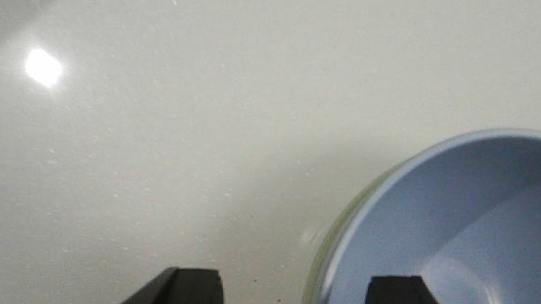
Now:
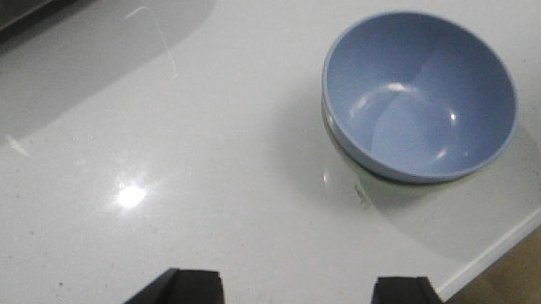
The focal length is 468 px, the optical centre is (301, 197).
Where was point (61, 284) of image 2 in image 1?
out of view
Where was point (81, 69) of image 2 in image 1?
out of view
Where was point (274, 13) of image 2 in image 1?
[212, 11]
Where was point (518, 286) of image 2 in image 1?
hidden
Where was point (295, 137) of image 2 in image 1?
[238, 294]
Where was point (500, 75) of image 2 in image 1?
out of view
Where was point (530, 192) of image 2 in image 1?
out of view
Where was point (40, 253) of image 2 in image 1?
out of view
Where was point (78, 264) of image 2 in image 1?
out of view
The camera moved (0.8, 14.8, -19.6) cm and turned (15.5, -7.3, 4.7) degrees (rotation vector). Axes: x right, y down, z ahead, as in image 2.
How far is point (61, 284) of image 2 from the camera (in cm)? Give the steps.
Match in image 1: out of view, so can't triangulate
Depth ≈ 35.3 cm
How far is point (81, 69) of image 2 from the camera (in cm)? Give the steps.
Match in image 1: out of view, so can't triangulate
Depth ≈ 42.6 cm
